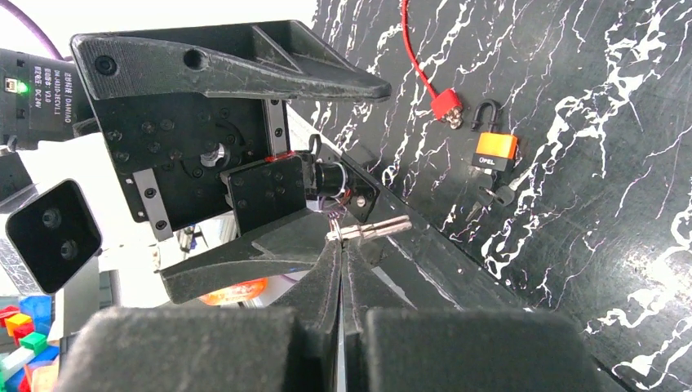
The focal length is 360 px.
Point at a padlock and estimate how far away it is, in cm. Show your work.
Position in the image: (496, 149)
Edges: (494, 101), (494, 170)
Size in pixels = 170 - 101 = 69 px
Real size ≈ 8.5 cm
Distance from the camera = focal length · real size / size in pixels = 360 · 8.5 / 69 = 44.3 cm
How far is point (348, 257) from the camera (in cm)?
11.6
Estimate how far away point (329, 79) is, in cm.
14.5
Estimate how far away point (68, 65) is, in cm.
20.1
